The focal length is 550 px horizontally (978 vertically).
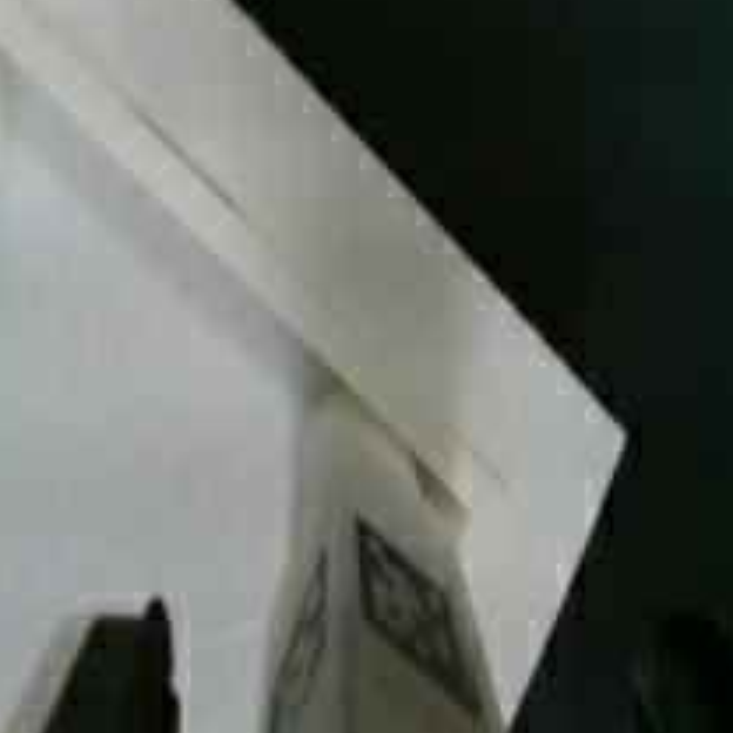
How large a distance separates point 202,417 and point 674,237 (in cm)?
13.1

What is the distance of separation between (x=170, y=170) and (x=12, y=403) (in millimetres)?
65

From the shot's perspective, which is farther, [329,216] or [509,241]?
[509,241]

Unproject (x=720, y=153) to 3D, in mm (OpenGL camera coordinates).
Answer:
(96, 32, -151)

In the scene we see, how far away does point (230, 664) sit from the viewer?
0.521 ft

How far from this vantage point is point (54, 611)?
152 millimetres

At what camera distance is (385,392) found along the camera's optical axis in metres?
0.124

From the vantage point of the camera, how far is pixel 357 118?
14.2 cm

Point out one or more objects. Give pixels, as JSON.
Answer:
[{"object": "leg", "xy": [392, 607]}]

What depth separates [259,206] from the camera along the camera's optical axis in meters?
0.116

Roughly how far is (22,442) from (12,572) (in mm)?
21

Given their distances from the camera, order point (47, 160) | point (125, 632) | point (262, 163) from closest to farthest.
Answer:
point (125, 632) → point (262, 163) → point (47, 160)

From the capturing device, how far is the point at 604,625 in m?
0.169

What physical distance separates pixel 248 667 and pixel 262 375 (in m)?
0.049

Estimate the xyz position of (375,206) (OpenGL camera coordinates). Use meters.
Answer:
(0.002, 0.019, -0.118)

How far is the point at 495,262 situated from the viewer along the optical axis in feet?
0.492

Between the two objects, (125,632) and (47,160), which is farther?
(47,160)

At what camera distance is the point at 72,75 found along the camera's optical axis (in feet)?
0.362
